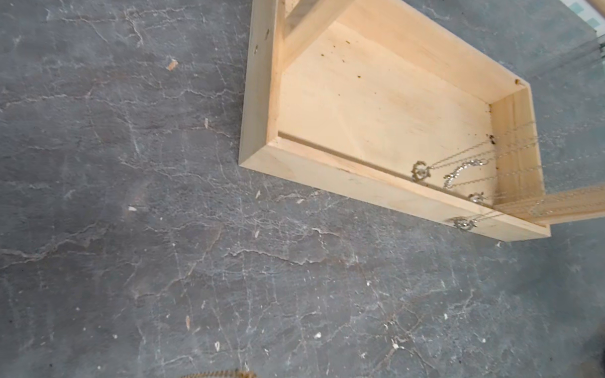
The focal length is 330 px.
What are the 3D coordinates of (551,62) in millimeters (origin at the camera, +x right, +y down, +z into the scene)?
(345, -164, 566)

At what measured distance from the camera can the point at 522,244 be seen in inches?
15.65

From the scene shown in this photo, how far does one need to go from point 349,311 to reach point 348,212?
2.66 inches

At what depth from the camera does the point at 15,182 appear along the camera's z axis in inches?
5.46

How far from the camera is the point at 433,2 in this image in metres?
0.409

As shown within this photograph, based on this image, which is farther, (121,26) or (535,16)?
(535,16)

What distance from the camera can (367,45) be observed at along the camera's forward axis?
1.049 feet

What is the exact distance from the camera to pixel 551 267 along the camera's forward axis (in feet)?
1.389

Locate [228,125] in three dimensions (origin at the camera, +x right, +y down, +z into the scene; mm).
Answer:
(-50, -39, 217)

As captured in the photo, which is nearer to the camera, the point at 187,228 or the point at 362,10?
the point at 187,228

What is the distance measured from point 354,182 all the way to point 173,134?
0.122 metres

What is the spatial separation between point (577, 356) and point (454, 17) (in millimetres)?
376

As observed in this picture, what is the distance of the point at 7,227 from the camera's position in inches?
5.22

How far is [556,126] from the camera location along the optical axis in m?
0.526

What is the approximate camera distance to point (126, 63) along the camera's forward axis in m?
0.186

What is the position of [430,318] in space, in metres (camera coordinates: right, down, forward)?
(0.101, 0.100, 0.287)

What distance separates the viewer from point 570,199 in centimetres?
32.6

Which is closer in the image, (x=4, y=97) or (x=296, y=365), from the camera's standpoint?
(x=4, y=97)

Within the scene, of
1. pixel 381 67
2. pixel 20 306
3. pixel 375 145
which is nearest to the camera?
pixel 20 306

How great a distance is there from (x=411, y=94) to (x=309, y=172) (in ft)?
0.546

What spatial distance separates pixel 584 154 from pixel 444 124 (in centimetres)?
32.4

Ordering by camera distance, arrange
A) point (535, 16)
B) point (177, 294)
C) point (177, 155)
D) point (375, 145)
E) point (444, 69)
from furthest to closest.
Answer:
point (535, 16) > point (444, 69) > point (375, 145) > point (177, 155) > point (177, 294)

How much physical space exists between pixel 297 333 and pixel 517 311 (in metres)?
0.261
